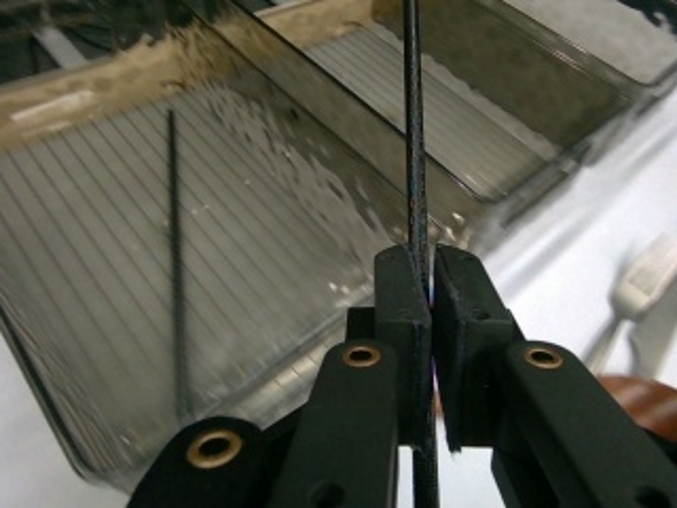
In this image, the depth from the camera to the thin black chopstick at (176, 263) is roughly 10.5 in.
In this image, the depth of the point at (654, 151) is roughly 14.4 in.
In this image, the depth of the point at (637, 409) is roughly 8.5 in.
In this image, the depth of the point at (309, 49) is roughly 15.8 in.
